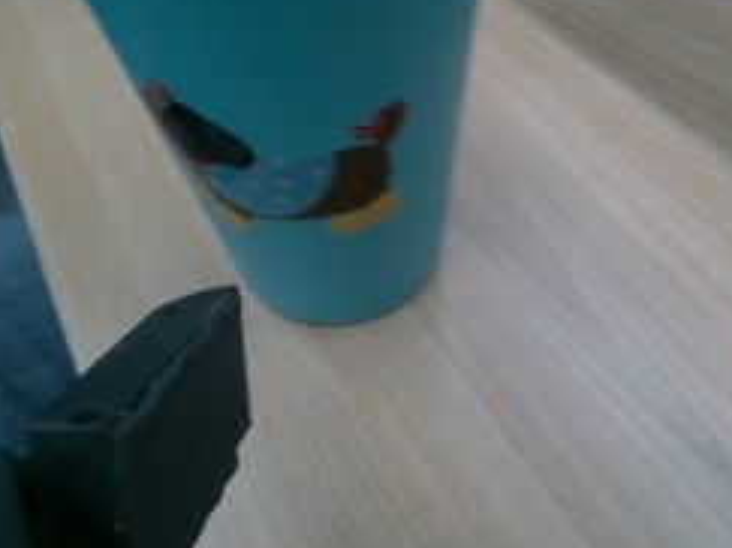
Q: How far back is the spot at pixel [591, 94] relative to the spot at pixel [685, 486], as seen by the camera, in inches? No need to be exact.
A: 3
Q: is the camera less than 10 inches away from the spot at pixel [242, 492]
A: yes
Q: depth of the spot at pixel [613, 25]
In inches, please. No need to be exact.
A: 10
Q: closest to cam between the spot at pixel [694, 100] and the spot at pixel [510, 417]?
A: spot at pixel [510, 417]
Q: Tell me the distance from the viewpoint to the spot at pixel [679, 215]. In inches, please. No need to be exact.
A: 8
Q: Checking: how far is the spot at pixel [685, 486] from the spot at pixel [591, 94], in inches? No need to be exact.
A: 6
